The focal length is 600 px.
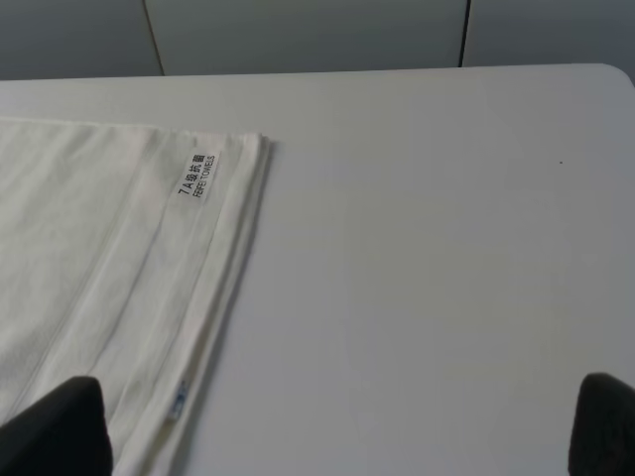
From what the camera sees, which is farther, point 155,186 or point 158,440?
point 155,186

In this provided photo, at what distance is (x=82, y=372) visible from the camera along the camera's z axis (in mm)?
399

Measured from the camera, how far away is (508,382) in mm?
384

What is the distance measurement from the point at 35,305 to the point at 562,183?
420 millimetres

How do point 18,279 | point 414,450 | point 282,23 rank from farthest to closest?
point 282,23 → point 18,279 → point 414,450

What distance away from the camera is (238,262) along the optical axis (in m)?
0.458

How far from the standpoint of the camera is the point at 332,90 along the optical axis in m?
0.596

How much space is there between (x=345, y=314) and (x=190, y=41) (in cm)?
44.2

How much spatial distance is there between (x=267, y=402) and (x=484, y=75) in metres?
0.396

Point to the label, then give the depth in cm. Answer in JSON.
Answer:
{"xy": [196, 176], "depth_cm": 52.2}

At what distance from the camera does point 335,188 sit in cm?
50.7

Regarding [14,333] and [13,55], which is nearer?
[14,333]

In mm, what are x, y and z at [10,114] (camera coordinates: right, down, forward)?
(-300, -122, 592)

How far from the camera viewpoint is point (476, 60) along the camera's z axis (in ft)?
2.362

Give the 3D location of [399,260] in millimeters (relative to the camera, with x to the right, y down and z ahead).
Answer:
(60, 15, 455)

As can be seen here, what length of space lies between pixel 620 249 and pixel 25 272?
0.445 m

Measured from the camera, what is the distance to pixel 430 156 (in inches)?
20.83

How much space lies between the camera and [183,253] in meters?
0.465
